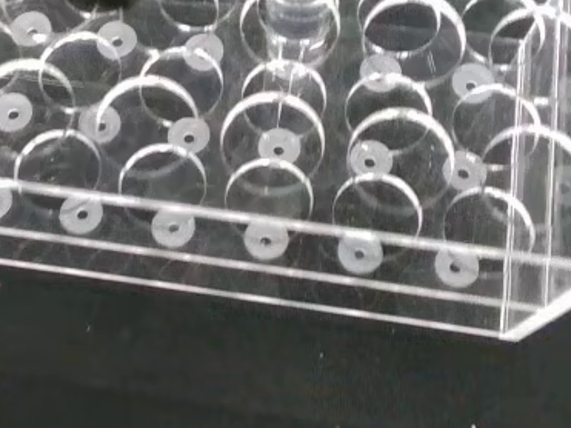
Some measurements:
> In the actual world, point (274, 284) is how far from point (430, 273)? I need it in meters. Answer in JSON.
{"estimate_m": 0.039}
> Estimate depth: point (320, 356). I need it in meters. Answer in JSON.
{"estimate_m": 0.233}
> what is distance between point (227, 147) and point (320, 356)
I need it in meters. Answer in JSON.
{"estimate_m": 0.059}
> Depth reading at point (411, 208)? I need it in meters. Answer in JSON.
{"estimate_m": 0.244}
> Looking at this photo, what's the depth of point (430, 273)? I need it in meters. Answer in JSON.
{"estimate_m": 0.239}
